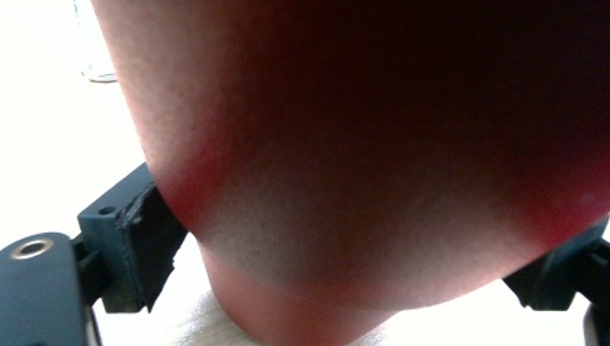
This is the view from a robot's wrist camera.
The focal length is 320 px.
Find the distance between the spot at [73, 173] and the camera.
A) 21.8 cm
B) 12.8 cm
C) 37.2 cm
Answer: B
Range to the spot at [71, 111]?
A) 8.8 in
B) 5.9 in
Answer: B
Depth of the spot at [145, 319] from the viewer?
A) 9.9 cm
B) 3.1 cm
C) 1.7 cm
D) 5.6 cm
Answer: A
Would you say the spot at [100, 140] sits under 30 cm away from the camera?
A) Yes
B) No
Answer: A
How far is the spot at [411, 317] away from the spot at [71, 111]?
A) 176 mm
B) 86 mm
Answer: A
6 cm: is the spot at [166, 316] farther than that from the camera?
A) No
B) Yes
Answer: B
